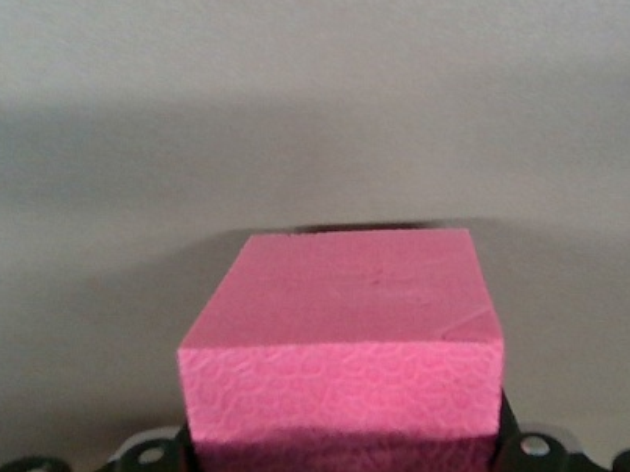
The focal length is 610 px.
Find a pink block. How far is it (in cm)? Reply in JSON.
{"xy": [341, 358], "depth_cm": 10.6}
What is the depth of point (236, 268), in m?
0.14
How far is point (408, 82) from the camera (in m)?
0.17
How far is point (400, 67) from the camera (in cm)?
17.1
